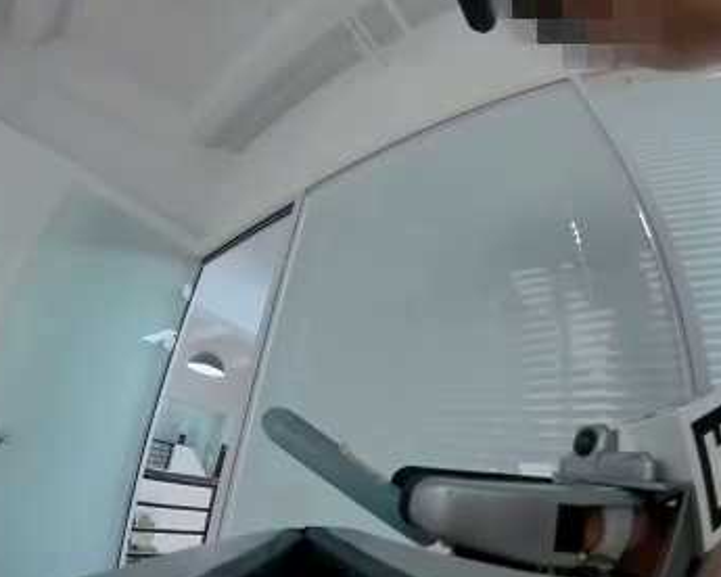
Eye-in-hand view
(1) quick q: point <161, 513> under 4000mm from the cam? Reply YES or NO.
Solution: YES
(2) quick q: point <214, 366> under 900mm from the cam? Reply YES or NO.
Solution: NO
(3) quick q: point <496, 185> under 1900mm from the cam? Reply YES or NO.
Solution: YES
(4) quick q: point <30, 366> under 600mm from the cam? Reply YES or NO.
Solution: NO
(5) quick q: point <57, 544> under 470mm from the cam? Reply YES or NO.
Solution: NO
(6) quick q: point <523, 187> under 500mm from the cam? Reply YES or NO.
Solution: NO
